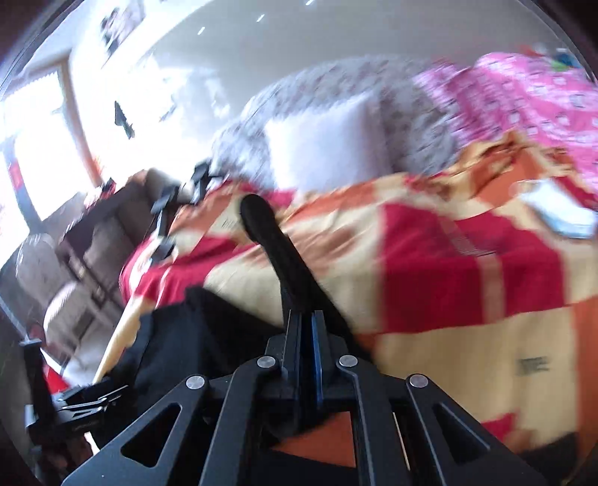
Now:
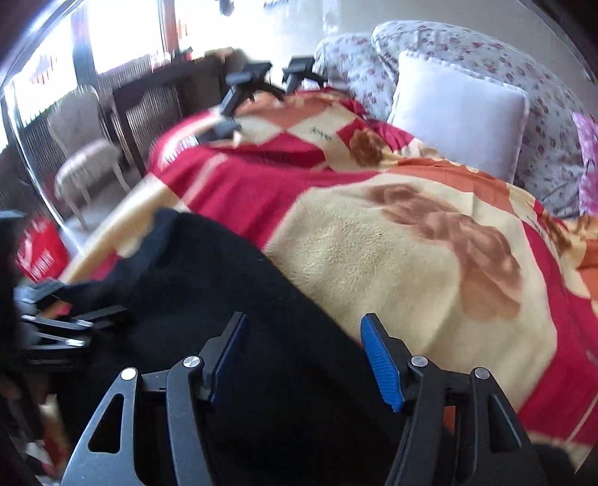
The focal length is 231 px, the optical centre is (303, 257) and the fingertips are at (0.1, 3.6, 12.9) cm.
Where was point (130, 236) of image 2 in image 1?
[131, 334]
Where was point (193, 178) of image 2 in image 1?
[157, 288]
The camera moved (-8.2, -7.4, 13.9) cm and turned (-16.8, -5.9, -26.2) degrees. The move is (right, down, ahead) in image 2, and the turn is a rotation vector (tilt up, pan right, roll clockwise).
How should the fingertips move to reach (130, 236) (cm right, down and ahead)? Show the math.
In image 1: (131, 334)
Lens distortion: too large to triangulate
Depth by eye ≈ 21.8 cm
Right of the camera ≈ -20.7 cm
Down from the camera ≈ -2.5 cm
From the fingertips = (right, down, depth) − fingertips = (-20.7, -2.5, 21.8) − (0.1, 3.6, 12.9) = (-20.8, -6.1, 8.9) cm
Between the fingers? no
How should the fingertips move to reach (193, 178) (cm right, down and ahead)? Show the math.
In image 1: (157, 288)
Lens distortion: too large to triangulate
Depth by eye ≈ 22.7 cm
Right of the camera ≈ -12.3 cm
Down from the camera ≈ -8.8 cm
From the fingertips = (right, down, depth) − fingertips = (-12.3, -8.8, 22.7) − (0.1, 3.6, 12.9) = (-12.4, -12.4, 9.8) cm
Between the fingers? no
